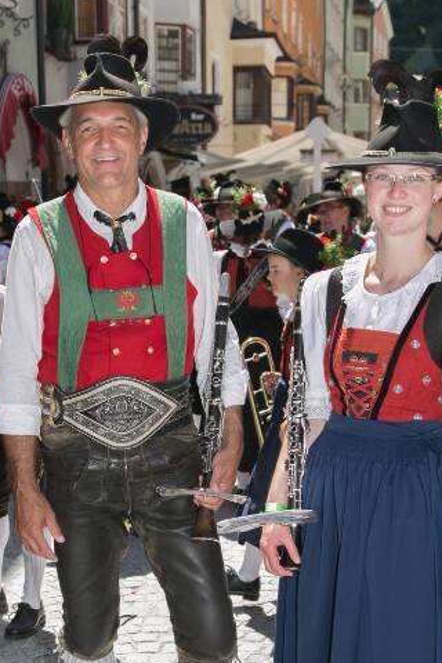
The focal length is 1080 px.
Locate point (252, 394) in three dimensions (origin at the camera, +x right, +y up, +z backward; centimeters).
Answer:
(19, -39, -670)

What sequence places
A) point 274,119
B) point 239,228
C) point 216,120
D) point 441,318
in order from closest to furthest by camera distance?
point 441,318 → point 239,228 → point 216,120 → point 274,119

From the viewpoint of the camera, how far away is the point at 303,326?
3.36 m

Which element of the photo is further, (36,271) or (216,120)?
(216,120)

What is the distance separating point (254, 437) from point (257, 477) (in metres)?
1.16

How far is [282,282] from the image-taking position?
578cm

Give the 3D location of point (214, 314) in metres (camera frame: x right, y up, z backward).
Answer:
(-0.02, 0.05, -3.51)

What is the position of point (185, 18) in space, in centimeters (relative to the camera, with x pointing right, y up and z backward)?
(-87, 741, -2655)

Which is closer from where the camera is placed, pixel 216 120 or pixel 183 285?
pixel 183 285

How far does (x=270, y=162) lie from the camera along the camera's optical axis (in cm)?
2047

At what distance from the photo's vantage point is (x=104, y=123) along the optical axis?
11.2 feet

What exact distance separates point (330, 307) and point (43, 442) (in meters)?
1.00

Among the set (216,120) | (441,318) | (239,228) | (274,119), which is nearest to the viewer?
(441,318)

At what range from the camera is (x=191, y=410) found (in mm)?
3498

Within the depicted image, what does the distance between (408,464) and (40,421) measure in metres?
1.15

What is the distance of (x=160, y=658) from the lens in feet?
17.0

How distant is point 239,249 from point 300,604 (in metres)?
6.98

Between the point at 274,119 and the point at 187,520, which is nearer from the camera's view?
the point at 187,520

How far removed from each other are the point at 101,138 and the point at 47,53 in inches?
630

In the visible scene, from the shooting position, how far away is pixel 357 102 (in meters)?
78.4

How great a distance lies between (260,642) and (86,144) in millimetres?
3019

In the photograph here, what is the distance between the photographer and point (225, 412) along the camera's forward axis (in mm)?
3493

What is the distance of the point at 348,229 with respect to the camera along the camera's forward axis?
10049 mm
